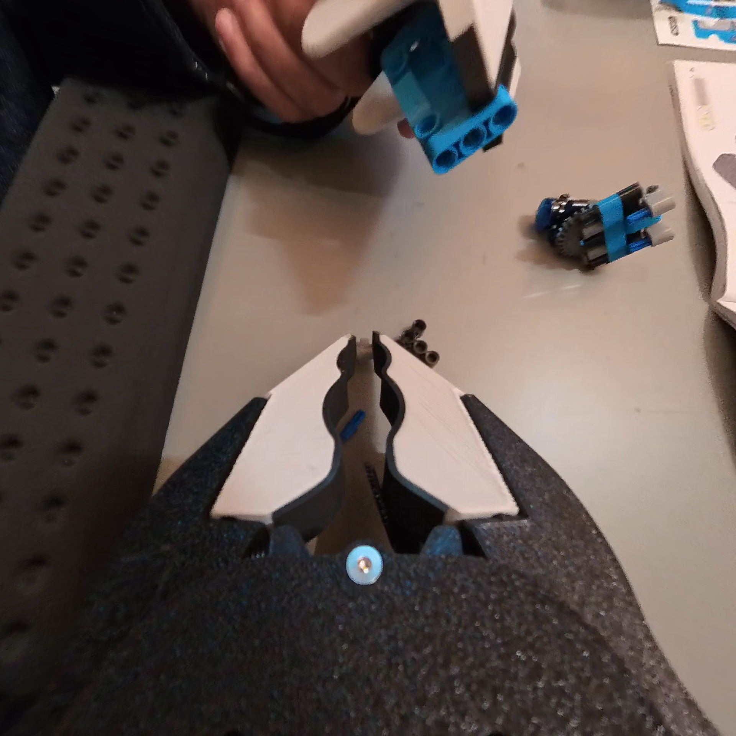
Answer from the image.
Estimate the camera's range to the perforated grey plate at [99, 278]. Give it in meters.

0.150 m.

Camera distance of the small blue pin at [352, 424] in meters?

0.149 m.

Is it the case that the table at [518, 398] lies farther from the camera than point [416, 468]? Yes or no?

Yes.

